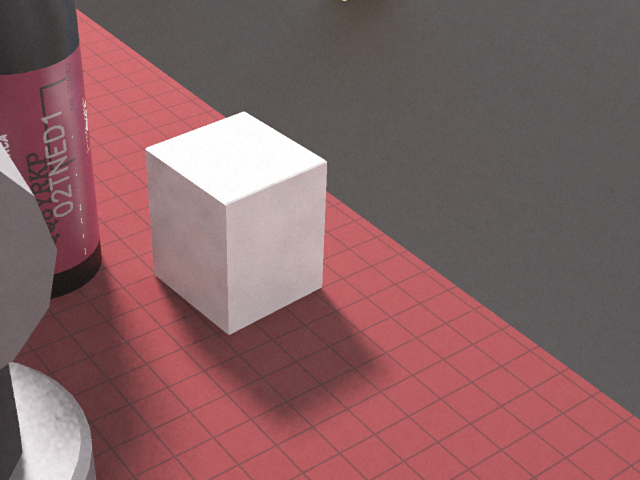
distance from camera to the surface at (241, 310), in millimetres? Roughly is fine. 532 millimeters
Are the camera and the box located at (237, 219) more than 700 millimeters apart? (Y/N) N
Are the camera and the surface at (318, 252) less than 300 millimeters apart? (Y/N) N
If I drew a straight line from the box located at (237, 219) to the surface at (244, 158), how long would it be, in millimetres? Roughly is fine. 38 millimeters
